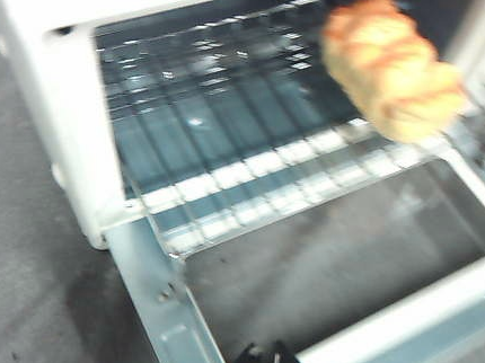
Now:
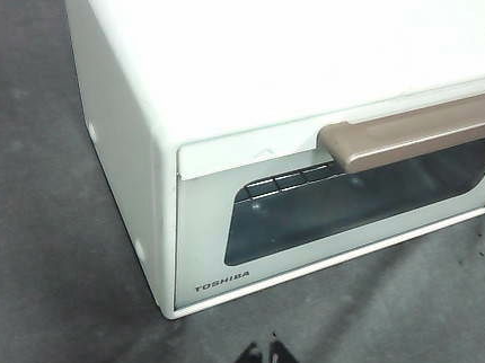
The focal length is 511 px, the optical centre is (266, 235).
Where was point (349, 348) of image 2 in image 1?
[302, 271]
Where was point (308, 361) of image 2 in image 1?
[258, 286]
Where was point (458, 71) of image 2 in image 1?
out of view
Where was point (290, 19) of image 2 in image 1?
out of view
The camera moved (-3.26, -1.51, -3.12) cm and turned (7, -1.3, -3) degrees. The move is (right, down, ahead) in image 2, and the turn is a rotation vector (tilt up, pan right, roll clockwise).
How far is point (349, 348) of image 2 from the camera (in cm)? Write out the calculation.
In image 1: (302, 271)
Lens distortion: small
With the camera's turn undone = (302, 271) rotated by (-7, 1.3, 3) degrees = (311, 337)
Shift in x = 311 − 349 = -38 px
Pixels from centre = 311 − 266 = 45 px
Depth = (focal length × move right − pixels from centre × move ahead) / shift = (511 × (-3.26) − 45 × (-3.12)) / (-38) = (-1665.86 − (-140.4)) / (-38) = -1525.46 / (-38) = 40.1 cm
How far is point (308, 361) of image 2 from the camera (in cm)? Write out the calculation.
In image 1: (258, 286)
Lens distortion: small
With the camera's turn undone = (258, 286) rotated by (-7, 1.3, 3) degrees = (265, 350)
Shift in x = 265 − 308 = -43 px
Pixels from centre = 265 − 266 = -1 px
Depth = (focal length × move right − pixels from centre × move ahead) / shift = (511 × (-3.26) − (-1) × (-3.12)) / (-43) = (-1665.86 − 3.12) / (-43) = -1668.98 / (-43) = 38.8 cm
